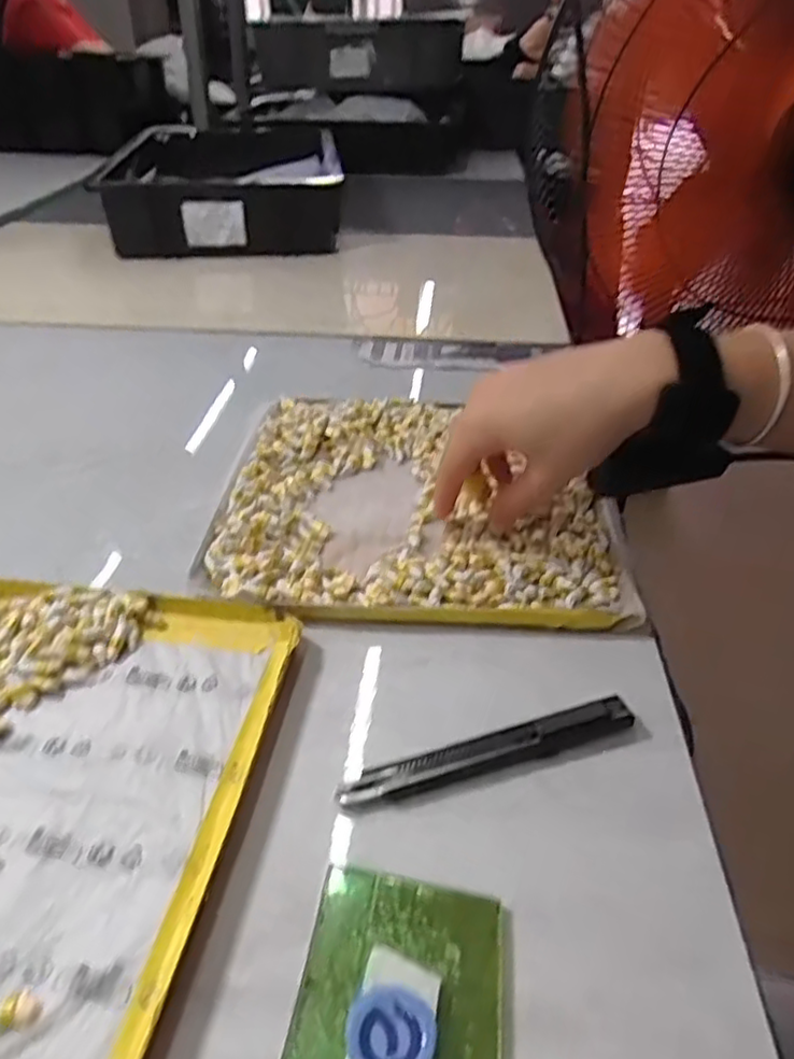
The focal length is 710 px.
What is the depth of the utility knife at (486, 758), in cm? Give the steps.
Edge pixels: (335, 800), (631, 711)
True size parallel to the image plane ≈ 13.1 cm
Apparent size = √((631 − 335)² + (800 − 711)²) = 309 px
Depth = focal length × true size ÷ apparent size = 710 × 13.1 ÷ 309 = 30.1 cm
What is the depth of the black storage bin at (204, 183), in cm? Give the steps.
Edge pixels: (96, 186), (344, 183)
True size parallel to the image plane ≈ 33.5 cm
Apparent size = √((344 − 96)² + (186 − 183)²) = 248 px
Depth = focal length × true size ÷ apparent size = 710 × 33.5 ÷ 248 = 95.9 cm
